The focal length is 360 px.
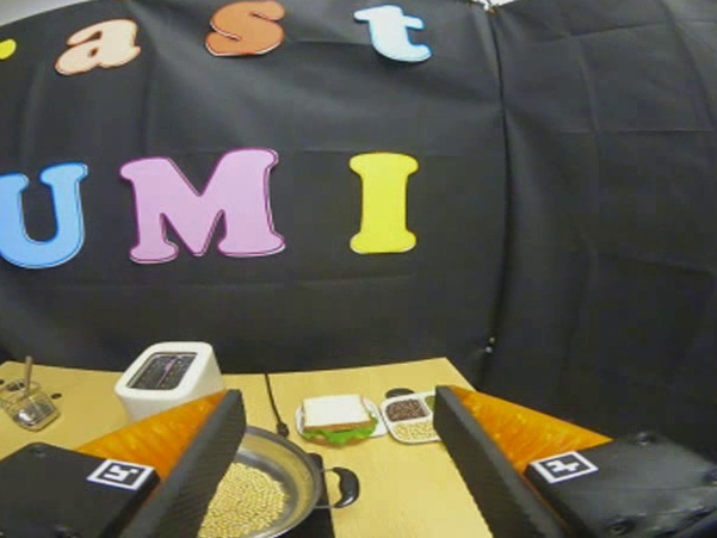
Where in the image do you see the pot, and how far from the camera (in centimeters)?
(260, 493), 33.6 centimeters

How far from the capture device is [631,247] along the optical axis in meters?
0.614

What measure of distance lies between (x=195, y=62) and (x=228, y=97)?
146 mm

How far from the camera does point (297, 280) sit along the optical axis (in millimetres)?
795

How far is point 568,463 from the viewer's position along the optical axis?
6.6cm

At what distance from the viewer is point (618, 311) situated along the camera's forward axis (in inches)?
25.80

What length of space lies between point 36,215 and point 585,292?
4.498ft

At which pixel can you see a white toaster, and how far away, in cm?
[168, 376], 47.1 cm

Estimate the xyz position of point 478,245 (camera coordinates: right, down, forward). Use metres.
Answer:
(0.307, -0.069, 0.884)

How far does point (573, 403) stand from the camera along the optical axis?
0.755 meters

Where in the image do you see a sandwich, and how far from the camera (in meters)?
(338, 416), 0.496 meters

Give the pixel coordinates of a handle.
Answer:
(345,488)

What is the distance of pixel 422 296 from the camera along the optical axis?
878 millimetres

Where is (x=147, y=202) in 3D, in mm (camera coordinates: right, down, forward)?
(-455, -167, 673)

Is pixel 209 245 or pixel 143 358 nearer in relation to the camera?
pixel 143 358

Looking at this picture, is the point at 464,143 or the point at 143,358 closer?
the point at 143,358

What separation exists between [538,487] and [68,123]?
1015mm

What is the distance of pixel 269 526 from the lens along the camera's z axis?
27.5 centimetres

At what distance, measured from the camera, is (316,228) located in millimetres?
777

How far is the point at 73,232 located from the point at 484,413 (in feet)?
2.960
